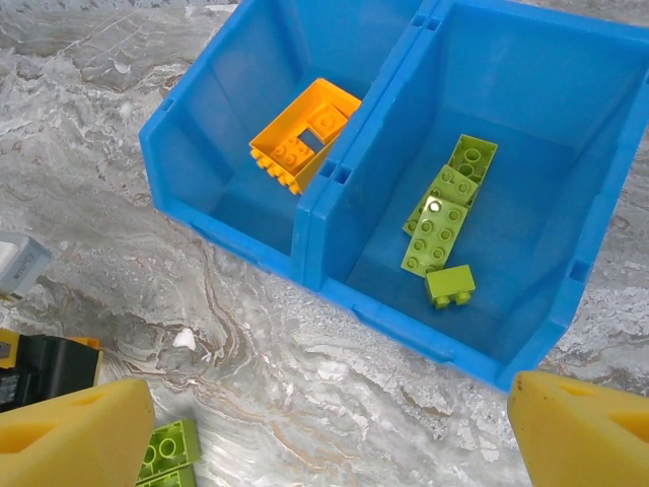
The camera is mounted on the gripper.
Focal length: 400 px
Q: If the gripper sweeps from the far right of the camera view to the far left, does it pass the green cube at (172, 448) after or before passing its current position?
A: after
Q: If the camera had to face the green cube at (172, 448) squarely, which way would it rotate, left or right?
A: left
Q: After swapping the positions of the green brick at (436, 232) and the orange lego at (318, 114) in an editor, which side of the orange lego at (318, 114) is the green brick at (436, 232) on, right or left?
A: left
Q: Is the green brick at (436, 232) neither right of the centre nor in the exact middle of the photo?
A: no
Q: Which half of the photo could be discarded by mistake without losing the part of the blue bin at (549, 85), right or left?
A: left
